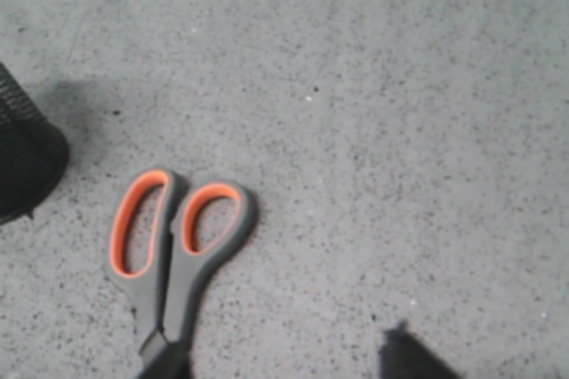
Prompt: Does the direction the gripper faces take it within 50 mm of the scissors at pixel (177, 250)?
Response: No

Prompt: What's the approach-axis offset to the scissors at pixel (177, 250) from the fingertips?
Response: 157 mm

